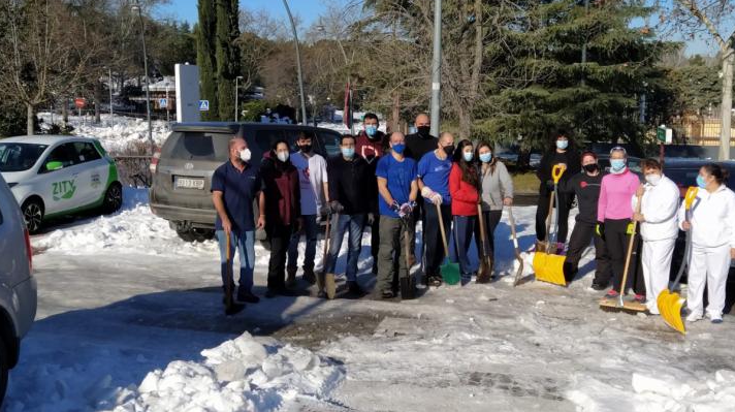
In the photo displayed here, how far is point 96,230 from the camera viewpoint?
37.1ft

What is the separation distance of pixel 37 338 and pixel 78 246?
496cm

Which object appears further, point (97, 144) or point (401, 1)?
point (401, 1)

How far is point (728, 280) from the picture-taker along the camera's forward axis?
843 centimetres

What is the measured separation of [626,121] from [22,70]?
2082 cm

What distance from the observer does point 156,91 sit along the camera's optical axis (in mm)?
69645

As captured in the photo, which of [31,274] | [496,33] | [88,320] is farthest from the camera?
[496,33]

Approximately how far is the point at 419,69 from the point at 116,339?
14.9 metres

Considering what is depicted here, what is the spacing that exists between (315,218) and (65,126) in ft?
80.4

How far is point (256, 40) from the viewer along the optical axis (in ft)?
188

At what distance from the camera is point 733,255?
23.8 feet

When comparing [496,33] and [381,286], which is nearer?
[381,286]

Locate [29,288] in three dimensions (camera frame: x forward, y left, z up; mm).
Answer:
(4848, 2309, -564)

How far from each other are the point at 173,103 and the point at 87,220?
2282 inches

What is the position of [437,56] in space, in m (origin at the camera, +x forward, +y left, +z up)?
(13.40, -1.32, 2.84)

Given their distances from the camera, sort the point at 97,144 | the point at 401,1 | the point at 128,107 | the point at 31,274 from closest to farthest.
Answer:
the point at 31,274 < the point at 97,144 < the point at 401,1 < the point at 128,107

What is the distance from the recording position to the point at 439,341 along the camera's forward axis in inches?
255

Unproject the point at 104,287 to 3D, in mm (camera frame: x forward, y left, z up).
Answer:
(8530, 3159, -981)

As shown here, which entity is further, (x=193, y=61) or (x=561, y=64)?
(x=193, y=61)

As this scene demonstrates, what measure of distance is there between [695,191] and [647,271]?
99cm

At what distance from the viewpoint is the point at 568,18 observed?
25.2 m

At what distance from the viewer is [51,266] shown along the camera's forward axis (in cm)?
968

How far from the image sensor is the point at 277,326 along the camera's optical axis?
7.08m
